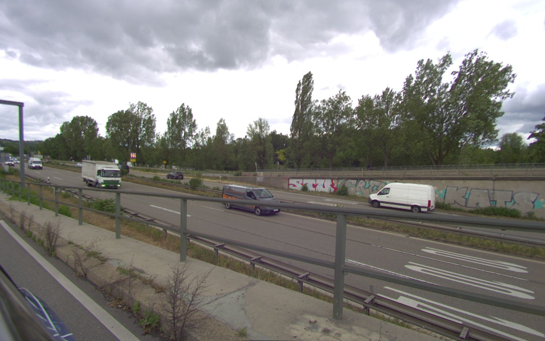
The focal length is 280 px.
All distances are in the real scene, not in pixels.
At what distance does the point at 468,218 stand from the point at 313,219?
1443 centimetres

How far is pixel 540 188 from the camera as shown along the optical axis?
24.2 m

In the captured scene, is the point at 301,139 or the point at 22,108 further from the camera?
the point at 301,139

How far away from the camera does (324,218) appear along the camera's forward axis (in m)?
20.9

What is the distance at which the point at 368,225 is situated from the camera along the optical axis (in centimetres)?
1874

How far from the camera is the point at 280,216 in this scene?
21.8 m

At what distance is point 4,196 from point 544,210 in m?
40.7

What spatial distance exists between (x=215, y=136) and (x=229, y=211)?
5332 cm

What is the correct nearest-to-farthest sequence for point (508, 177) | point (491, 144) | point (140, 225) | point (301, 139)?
point (140, 225)
point (508, 177)
point (491, 144)
point (301, 139)

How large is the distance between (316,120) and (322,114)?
1323mm

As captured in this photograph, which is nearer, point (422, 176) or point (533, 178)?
point (533, 178)

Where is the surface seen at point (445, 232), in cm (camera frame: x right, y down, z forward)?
(1020, 349, 1631)

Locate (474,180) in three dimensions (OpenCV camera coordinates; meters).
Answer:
(19.84, 1.06, 27.25)

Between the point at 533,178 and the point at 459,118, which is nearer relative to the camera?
the point at 533,178

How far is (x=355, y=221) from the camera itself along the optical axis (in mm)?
19770

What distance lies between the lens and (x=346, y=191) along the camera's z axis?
117 ft

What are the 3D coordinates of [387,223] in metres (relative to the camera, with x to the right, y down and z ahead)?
(7.72, 3.41, 18.29)

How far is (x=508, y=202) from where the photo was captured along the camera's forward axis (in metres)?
25.6

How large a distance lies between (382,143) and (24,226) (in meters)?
42.1

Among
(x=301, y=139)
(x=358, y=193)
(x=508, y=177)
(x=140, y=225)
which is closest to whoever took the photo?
(x=140, y=225)

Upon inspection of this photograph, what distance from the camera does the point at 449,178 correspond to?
93.6 feet

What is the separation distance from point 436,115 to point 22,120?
47.4m

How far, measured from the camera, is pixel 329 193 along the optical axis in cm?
3708
